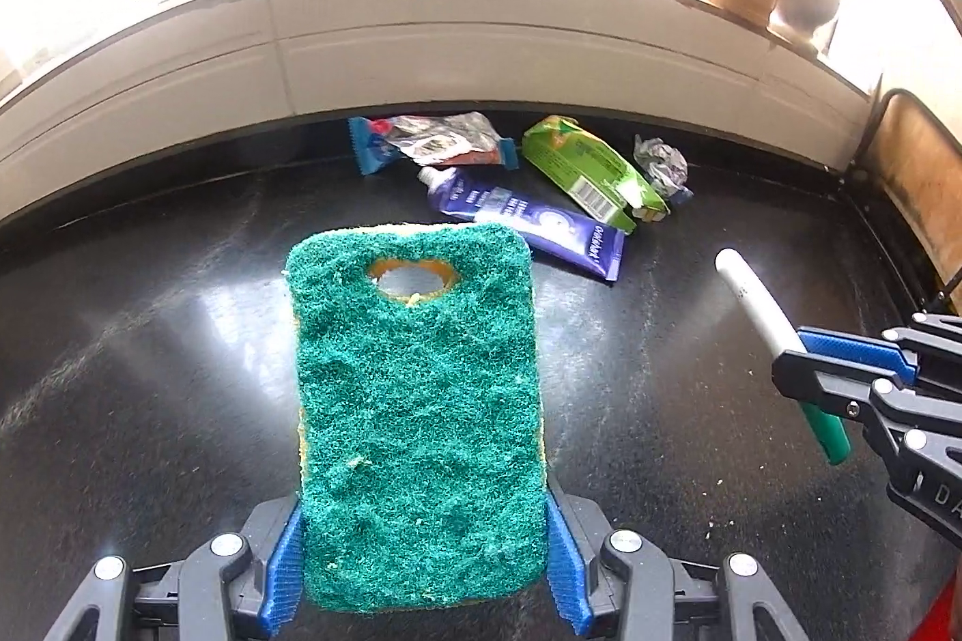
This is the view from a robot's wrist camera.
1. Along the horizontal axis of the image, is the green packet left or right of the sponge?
right
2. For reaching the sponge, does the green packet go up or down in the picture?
down
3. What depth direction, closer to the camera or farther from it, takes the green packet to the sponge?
closer
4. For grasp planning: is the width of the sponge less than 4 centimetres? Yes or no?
no
